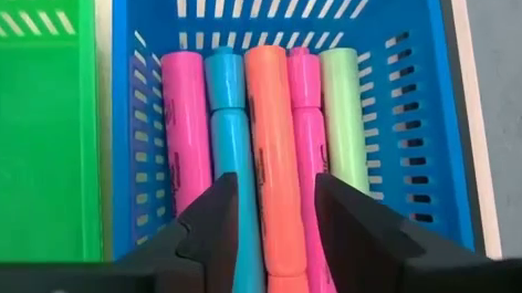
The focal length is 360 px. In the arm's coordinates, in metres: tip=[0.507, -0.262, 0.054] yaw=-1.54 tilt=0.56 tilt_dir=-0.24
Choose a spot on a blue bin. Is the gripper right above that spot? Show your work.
Blue bin: pixel (418, 144)
Spot straight below the gripper: (252, 184)
Offset right in the picture ≈ 0.059 m
Offset up in the picture ≈ 0.015 m
Picture right, in the arm's axes = (cos(yaw), sin(yaw)) = (cos(-1.54), sin(-1.54)) = (0.031, -1.000)
Picture up, in the arm's axes = (-sin(yaw), cos(yaw)) = (1.000, 0.031)
Move = offset right × picture right + offset up × picture up = 0.059 × (0.031, -1.000) + 0.015 × (1.000, 0.031) = (0.017, -0.059) m
Goal = tip + move = (0.507, -0.262) + (0.017, -0.059) = (0.524, -0.321) m
Distance to move = √(0.017² + (-0.059)²) = 0.061 m
Lined up (within 0.02 m)? 0.061 ≥ 0.02, so no
